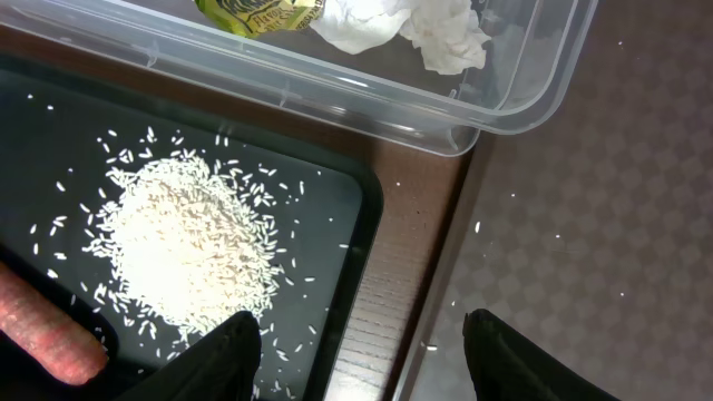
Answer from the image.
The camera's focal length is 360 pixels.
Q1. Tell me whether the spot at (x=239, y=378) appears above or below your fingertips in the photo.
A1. In the photo, the spot at (x=239, y=378) is below the fingertips.

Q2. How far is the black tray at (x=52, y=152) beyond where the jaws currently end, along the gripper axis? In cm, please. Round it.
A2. Around 15 centimeters to go.

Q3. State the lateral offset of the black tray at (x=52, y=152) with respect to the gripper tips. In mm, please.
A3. Something like 193 millimeters to the left.

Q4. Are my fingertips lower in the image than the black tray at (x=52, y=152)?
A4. Yes.

